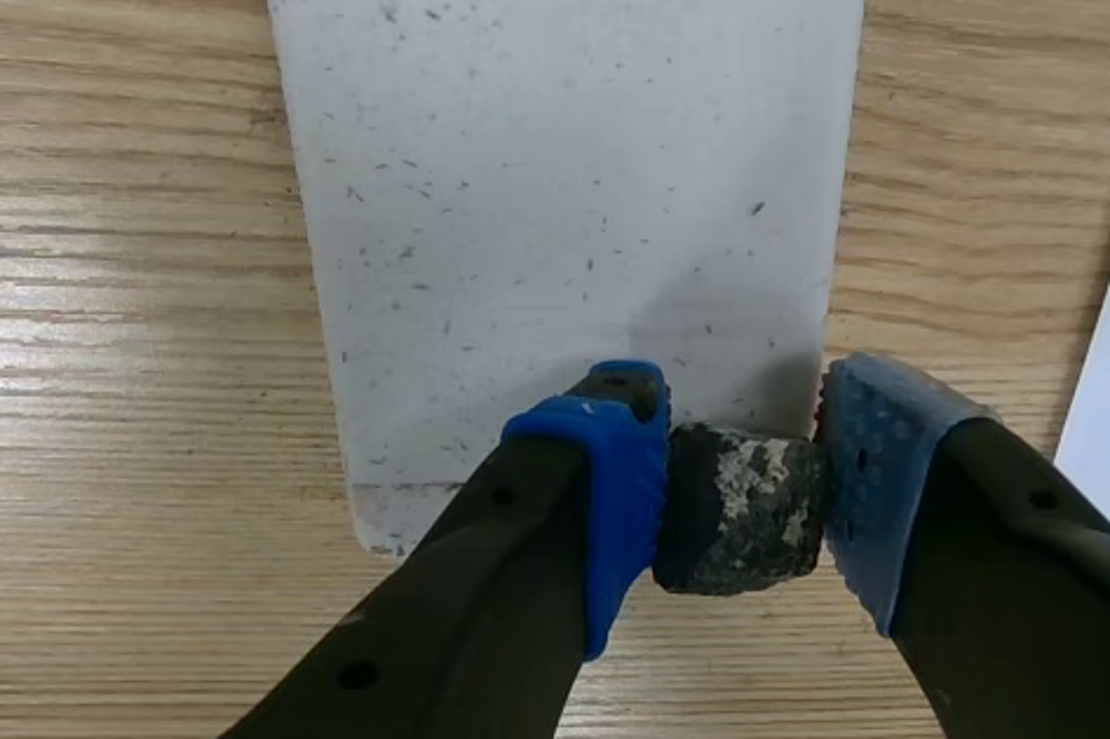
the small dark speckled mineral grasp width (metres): 0.02
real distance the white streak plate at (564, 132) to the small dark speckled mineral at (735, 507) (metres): 0.05
